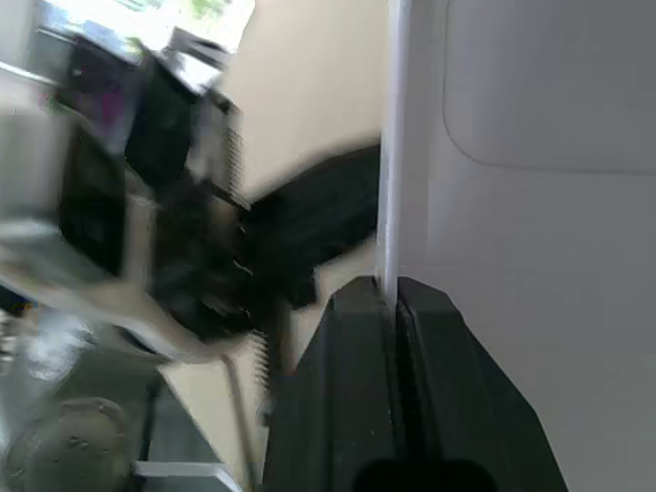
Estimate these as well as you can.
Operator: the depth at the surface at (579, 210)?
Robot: It's about 4.4 inches away.
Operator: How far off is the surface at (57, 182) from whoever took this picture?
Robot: Close to 4.8 inches.
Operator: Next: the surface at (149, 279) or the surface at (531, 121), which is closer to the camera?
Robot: The surface at (531, 121) is nearer.
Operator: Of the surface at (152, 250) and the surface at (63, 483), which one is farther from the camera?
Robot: The surface at (63, 483) is deeper.
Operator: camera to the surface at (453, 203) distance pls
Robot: Depth: 4.3 inches.
